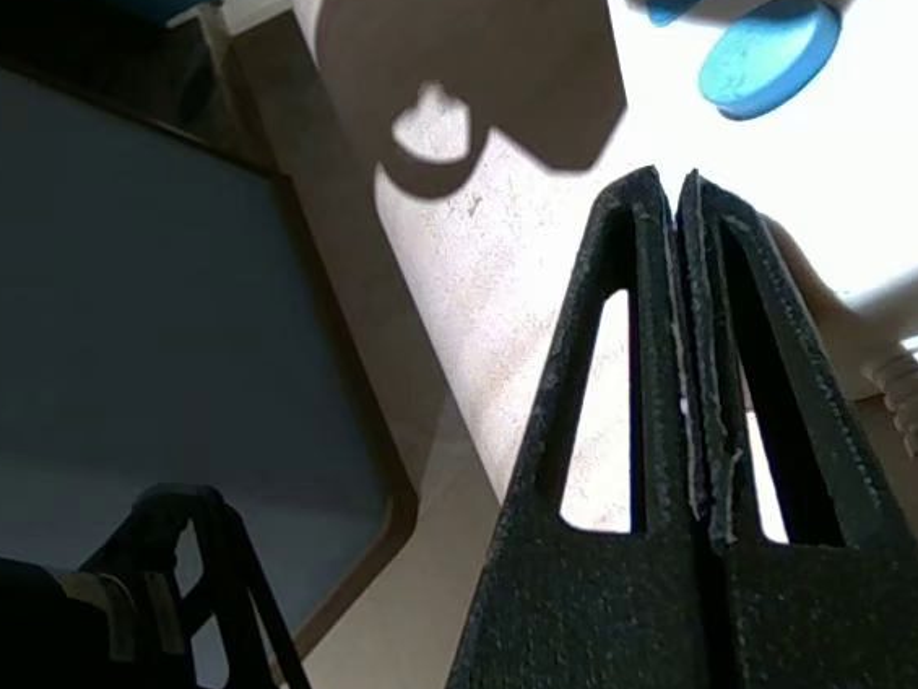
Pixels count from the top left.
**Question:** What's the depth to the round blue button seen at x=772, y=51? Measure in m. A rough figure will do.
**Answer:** Maybe 0.13 m.

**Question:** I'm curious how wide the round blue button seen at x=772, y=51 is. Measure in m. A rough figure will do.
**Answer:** My estimate is 0.02 m.

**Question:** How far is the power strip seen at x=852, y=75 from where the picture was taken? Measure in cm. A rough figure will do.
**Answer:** The depth is 13 cm.

